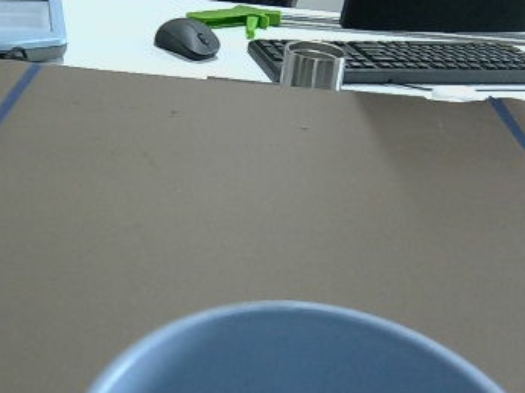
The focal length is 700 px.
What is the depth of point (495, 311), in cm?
35.4
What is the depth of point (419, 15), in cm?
68.2
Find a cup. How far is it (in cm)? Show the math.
Pixel: (314, 64)
Endpoints: (283, 62), (342, 66)
Size in the image = √((342 − 283)² + (66 − 62)²) = 59 px
Actual size ≈ 5.4 cm
Depth = focal length × actual size ÷ size in the image = 700 × 5.4 ÷ 59 = 64.1 cm
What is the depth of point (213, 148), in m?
0.492
